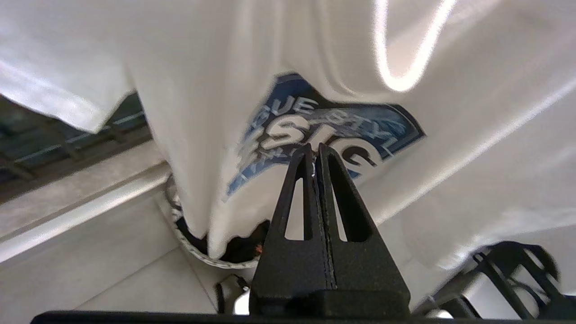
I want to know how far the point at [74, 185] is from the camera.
approx. 87.1 cm

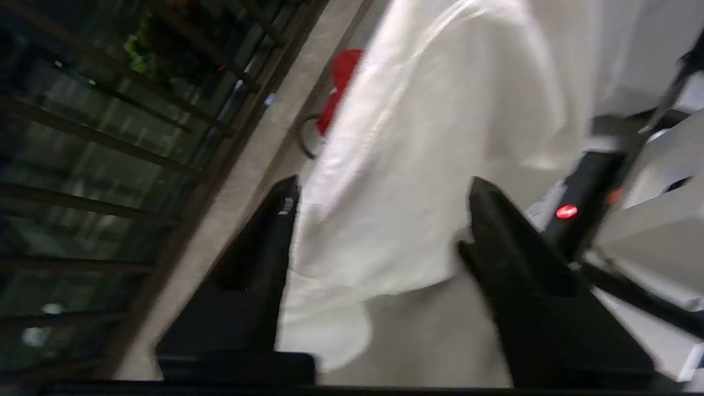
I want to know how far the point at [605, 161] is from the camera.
approx. 61.5 cm

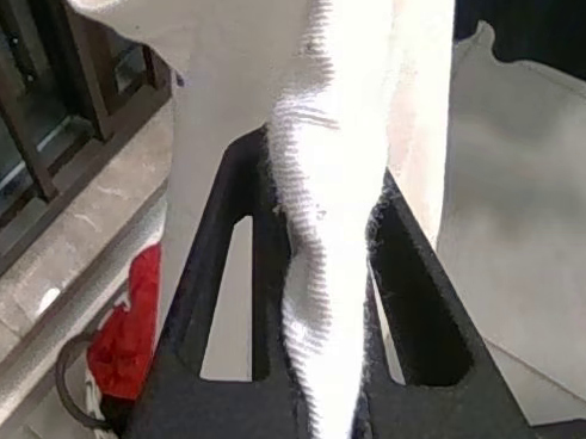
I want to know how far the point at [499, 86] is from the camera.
approx. 150.0 cm

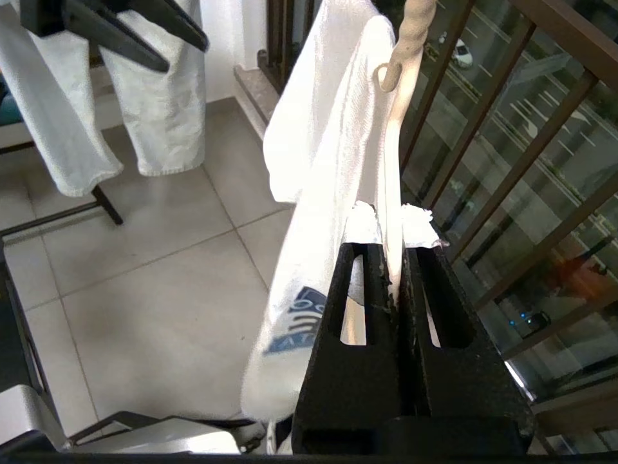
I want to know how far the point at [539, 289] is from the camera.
approx. 79.1 cm

